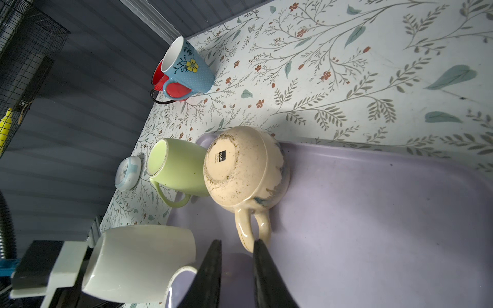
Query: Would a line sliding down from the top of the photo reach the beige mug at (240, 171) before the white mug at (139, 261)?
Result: Yes
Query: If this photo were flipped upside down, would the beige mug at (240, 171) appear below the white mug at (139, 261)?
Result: Yes
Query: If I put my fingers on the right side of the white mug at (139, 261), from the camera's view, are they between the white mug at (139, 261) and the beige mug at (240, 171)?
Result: Yes
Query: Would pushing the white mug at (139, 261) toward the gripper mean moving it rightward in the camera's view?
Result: Yes
